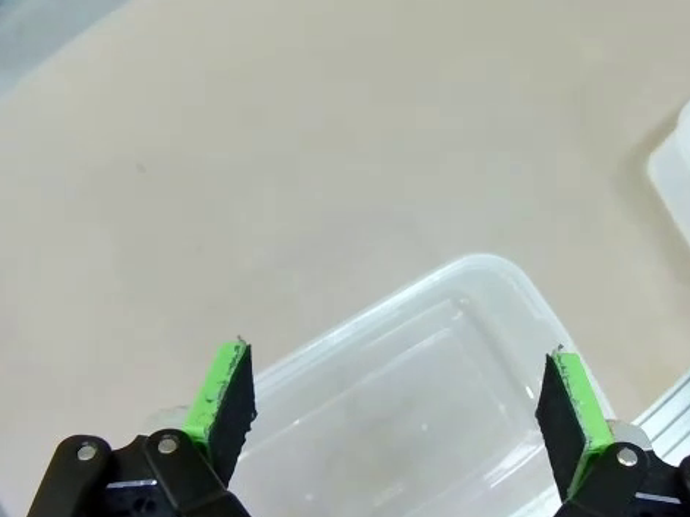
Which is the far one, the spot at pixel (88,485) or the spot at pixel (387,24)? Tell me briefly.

The spot at pixel (387,24) is deeper.

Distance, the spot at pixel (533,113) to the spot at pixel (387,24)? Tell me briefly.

approx 6 inches

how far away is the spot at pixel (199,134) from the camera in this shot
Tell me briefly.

18 inches.

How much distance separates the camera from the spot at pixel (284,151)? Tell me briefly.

That's 17 inches.

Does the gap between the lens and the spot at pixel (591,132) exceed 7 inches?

Yes.

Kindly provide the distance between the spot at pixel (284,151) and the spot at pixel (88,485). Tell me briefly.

It comes to 15 inches.

